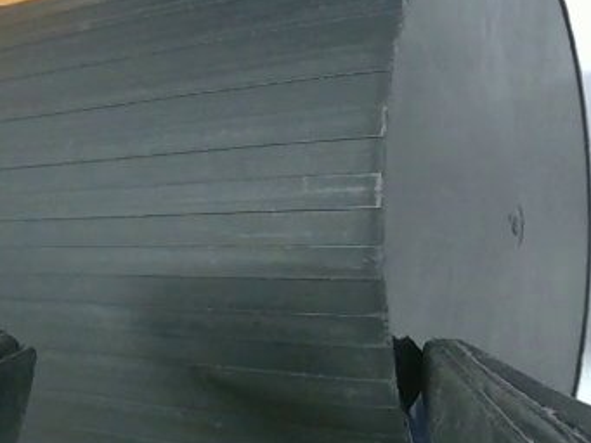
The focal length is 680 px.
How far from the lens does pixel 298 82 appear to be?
0.459ft

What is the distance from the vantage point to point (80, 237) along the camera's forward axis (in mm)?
166

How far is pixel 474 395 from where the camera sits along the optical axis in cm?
11.5

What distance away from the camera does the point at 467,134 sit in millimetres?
164

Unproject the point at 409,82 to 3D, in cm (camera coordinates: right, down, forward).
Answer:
(2.2, -2.7, 13.8)

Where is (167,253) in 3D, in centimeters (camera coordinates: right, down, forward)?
(-2.9, 0.7, 15.1)

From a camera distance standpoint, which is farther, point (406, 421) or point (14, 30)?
point (14, 30)

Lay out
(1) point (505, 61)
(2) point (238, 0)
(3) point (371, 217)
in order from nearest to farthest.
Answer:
(3) point (371, 217) < (2) point (238, 0) < (1) point (505, 61)

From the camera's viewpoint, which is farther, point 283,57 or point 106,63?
point 106,63

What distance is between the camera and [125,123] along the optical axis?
0.516ft

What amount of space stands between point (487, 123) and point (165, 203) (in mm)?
83

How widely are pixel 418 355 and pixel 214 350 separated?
0.043 metres

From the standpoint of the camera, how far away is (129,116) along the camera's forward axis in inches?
6.18

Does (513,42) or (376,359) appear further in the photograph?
(513,42)

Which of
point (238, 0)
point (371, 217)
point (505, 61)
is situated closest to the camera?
point (371, 217)

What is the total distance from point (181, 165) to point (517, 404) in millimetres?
83

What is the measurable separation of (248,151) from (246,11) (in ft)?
0.117

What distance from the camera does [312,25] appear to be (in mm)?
145

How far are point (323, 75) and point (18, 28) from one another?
10.5 cm

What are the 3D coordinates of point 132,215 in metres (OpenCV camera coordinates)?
(-0.038, -0.001, 0.155)

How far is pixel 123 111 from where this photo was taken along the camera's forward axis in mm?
158

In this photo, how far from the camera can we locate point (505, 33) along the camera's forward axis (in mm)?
184

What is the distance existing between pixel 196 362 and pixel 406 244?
52 mm
